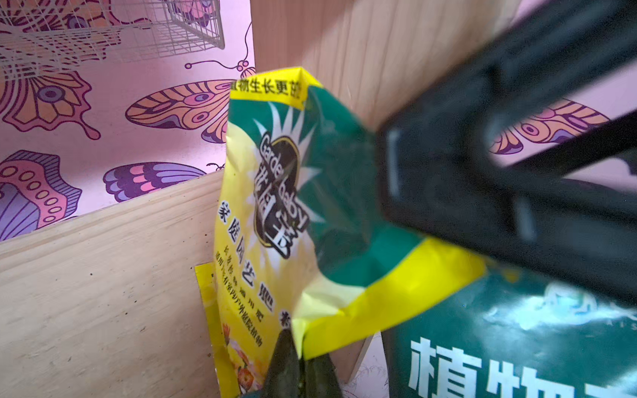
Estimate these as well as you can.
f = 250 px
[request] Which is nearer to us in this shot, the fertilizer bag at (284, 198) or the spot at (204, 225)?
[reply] The fertilizer bag at (284, 198)
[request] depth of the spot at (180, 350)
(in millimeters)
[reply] 143 millimeters
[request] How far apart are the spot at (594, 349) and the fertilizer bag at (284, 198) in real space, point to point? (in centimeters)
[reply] 10.2 centimeters
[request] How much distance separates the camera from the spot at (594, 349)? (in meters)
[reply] 0.075 meters
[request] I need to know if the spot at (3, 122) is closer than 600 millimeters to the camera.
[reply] Yes
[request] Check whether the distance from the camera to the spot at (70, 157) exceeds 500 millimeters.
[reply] No
